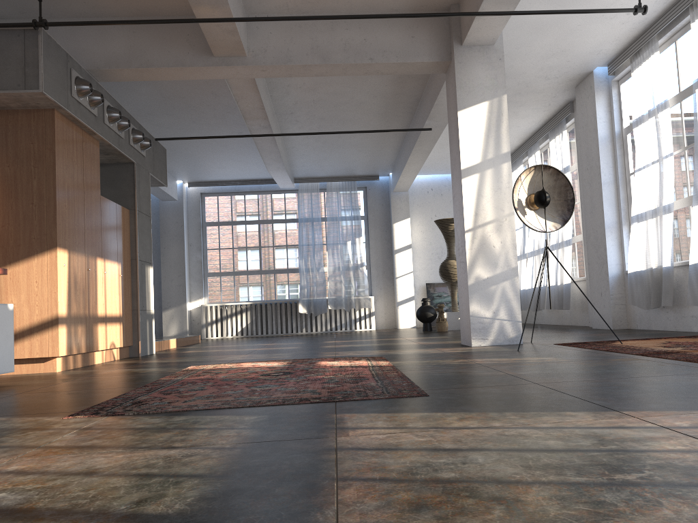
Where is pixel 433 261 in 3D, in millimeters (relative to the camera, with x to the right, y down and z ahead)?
(1532, -337, 15820)

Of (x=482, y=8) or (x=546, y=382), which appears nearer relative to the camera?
(x=546, y=382)

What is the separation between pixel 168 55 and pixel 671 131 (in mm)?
6232

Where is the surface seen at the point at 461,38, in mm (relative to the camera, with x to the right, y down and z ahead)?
(998, -2738, 6991)

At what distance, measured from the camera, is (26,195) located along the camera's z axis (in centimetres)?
616

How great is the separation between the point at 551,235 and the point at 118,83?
804 centimetres

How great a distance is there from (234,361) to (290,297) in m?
9.24

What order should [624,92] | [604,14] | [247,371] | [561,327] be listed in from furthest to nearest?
1. [561,327]
2. [624,92]
3. [604,14]
4. [247,371]

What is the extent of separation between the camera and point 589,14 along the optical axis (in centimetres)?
745

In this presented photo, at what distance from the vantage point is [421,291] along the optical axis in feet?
51.7

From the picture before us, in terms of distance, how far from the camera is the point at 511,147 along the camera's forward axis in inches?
532

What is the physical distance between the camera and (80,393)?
3989 millimetres

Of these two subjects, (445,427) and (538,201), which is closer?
(445,427)

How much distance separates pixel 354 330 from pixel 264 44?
9213mm

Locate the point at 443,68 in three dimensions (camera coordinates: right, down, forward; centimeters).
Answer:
(83, -251, 734)

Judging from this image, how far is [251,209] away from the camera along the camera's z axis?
1557cm

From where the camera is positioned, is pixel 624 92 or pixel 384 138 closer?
pixel 624 92

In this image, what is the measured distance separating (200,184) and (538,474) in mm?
14824

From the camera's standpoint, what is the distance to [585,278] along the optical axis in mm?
10667

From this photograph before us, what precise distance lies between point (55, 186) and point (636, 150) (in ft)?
24.3

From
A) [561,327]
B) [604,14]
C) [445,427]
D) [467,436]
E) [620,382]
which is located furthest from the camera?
[561,327]

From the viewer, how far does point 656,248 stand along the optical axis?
7928 mm

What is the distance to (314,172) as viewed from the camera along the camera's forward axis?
14910mm
